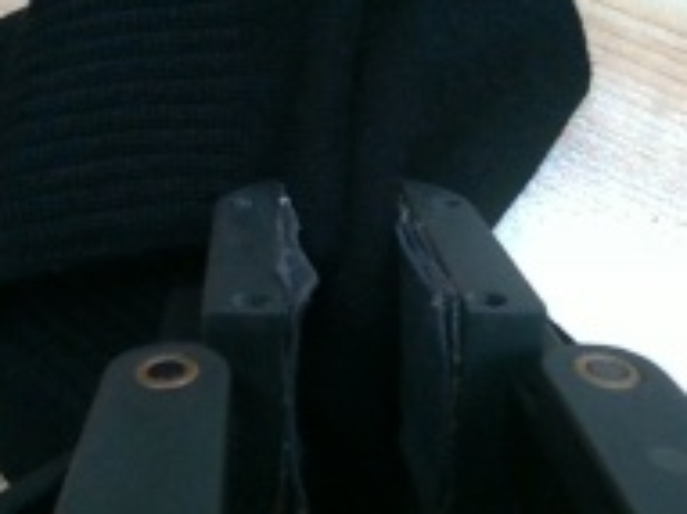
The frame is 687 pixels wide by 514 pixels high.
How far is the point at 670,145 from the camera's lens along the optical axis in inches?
5.64

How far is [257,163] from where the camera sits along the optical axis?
84mm

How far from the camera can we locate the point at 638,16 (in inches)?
5.71

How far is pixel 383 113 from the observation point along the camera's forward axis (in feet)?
0.30

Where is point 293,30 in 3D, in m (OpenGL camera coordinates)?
(-0.006, 0.026, -0.087)

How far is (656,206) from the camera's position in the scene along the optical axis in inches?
5.59

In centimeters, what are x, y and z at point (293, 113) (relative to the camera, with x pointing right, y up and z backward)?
(-0.6, 1.6, -8.6)

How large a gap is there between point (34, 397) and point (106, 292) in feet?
0.06

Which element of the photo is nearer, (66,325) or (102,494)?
(102,494)

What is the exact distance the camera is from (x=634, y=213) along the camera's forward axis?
0.14m

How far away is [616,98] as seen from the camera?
14.3 cm

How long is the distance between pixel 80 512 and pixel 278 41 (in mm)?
55

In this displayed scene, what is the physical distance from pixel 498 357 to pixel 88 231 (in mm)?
43

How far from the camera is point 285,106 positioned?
3.37 inches

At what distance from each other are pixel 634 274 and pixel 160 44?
3.67 inches

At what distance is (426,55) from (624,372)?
4.3cm

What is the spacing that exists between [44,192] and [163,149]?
0.01m

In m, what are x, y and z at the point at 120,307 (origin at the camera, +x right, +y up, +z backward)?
(-0.025, -0.006, -0.087)

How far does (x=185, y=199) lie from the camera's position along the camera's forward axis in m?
0.08
